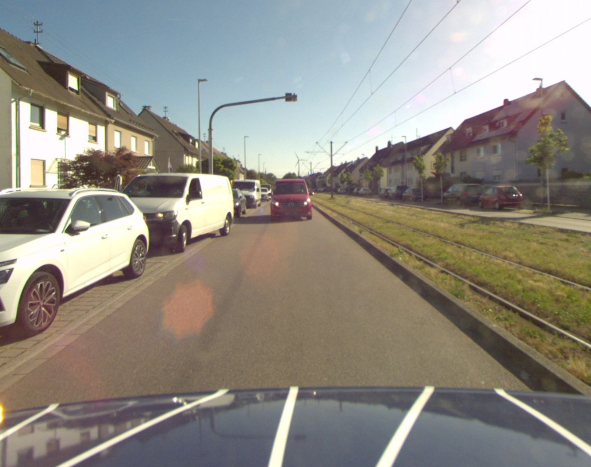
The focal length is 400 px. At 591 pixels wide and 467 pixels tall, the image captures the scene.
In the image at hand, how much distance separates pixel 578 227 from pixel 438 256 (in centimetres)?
1017

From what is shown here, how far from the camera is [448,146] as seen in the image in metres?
57.5

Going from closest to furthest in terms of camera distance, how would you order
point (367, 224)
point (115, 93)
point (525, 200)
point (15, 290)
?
1. point (15, 290)
2. point (367, 224)
3. point (525, 200)
4. point (115, 93)

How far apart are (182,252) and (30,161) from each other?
13778 mm

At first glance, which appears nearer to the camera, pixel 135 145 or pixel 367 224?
pixel 367 224

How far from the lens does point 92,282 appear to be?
5486 millimetres

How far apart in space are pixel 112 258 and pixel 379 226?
38.9ft

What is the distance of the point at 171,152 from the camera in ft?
149

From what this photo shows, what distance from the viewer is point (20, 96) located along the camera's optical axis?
17.2 meters

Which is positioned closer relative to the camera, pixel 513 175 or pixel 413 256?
pixel 413 256

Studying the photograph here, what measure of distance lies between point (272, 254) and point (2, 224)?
17.5 ft

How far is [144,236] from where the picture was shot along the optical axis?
724cm

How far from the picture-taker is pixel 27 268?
4236 millimetres

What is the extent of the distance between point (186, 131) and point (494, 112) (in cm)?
4396

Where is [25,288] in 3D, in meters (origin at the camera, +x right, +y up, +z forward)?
(-2.74, -0.54, 4.14)

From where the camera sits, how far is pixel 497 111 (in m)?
50.6

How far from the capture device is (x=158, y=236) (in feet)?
29.0

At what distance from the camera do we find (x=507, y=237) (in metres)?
12.7

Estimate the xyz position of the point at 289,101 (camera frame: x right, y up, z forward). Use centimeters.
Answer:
(-31, 603, 1758)

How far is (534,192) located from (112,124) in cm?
2943

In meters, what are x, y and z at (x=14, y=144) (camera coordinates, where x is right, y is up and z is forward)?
(-12.29, 3.89, 17.05)

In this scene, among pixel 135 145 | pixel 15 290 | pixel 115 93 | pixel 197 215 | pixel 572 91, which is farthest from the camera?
pixel 572 91

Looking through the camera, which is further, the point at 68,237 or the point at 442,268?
the point at 442,268
